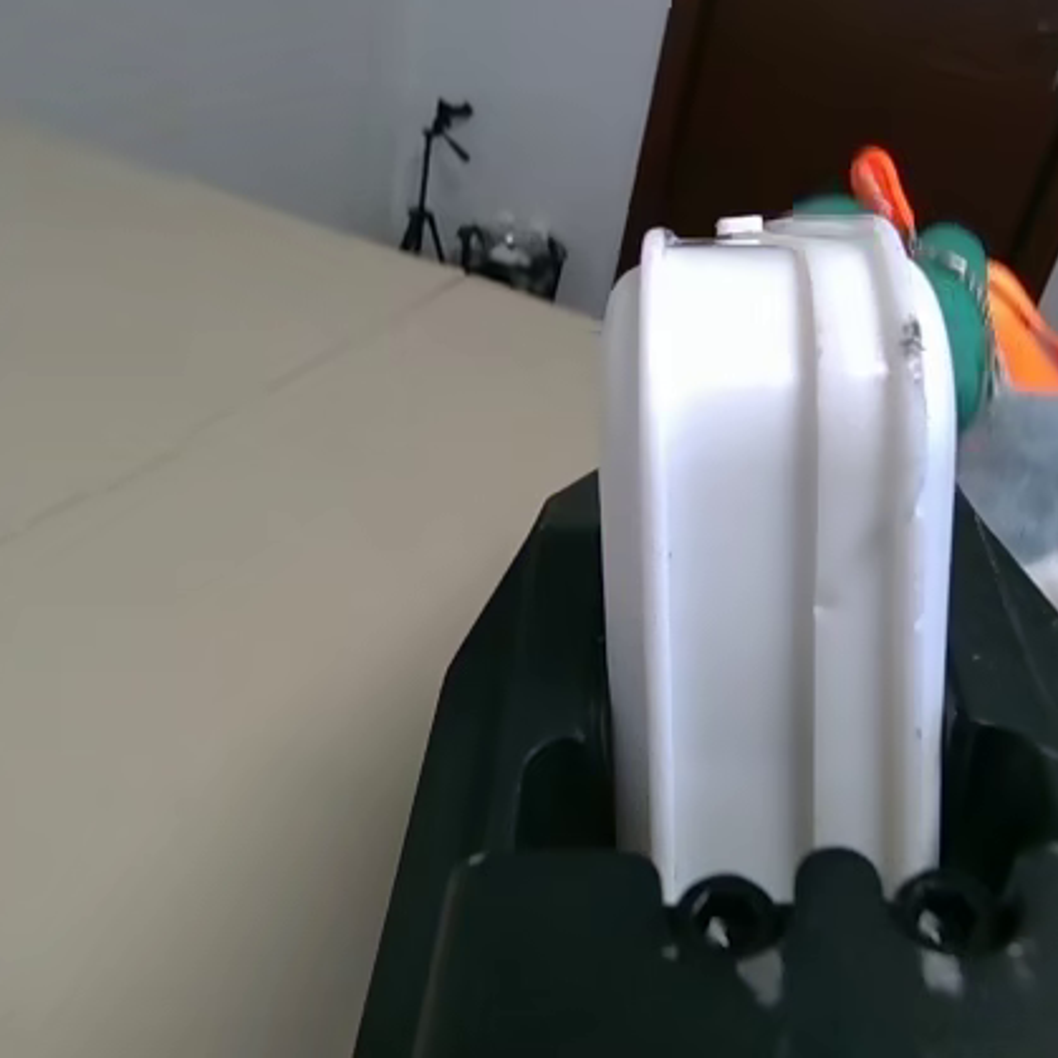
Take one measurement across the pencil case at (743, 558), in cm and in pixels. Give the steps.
True size ≈ 2.7 cm
Opposite edges: (604, 558), (950, 558)
Size in pixels = 950 - 604 = 346 px
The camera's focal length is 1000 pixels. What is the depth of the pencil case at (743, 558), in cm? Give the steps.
Distance from the camera = focal length × true size / size in pixels = 1000 × 2.7 / 346 = 7.8 cm
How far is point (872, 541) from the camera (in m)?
0.077
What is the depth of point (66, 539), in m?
0.437
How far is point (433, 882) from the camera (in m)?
0.066
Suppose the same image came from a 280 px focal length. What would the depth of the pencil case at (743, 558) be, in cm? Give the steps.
Distance from the camera = focal length × true size / size in pixels = 280 × 2.7 / 346 = 2.2 cm
